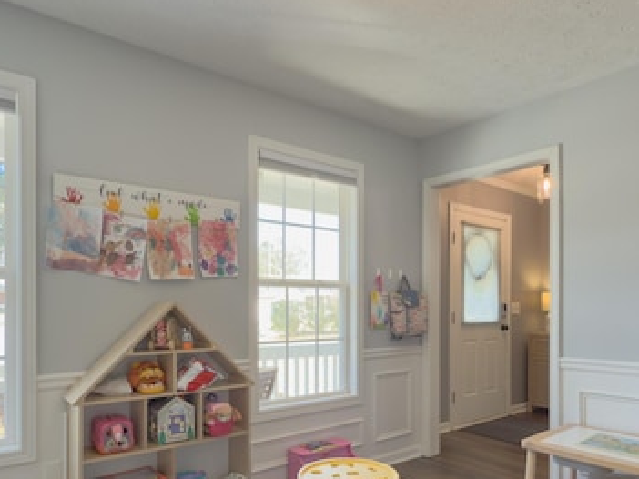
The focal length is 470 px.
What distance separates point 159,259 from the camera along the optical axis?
2.45 m

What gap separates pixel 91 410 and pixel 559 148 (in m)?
3.01

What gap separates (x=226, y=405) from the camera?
7.78 ft

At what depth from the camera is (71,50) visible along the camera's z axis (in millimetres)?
2391

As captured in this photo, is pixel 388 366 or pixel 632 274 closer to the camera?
pixel 632 274

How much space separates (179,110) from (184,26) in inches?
16.9

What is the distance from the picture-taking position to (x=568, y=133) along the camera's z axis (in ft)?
9.60

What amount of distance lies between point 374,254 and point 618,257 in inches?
60.1

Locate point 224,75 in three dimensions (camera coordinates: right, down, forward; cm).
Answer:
(-53, -90, 286)

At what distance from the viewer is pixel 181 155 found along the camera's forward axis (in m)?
2.64

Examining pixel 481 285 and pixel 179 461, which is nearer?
pixel 179 461

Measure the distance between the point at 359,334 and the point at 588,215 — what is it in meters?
1.60

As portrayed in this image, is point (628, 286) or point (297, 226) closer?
point (628, 286)

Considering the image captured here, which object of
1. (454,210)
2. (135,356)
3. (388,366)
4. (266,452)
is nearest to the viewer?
(135,356)

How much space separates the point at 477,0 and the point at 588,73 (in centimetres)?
104

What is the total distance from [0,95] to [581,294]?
3140mm

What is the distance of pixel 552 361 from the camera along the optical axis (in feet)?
9.21

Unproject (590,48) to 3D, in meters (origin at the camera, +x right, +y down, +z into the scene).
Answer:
(1.39, -0.94, 2.53)

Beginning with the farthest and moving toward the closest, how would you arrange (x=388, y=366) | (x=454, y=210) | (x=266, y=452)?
(x=454, y=210) → (x=388, y=366) → (x=266, y=452)

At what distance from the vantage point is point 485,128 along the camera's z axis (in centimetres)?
342

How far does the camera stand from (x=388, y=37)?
8.11ft

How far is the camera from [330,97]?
3.13 meters

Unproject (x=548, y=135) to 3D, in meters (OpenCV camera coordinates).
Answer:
(1.44, -0.62, 3.03)
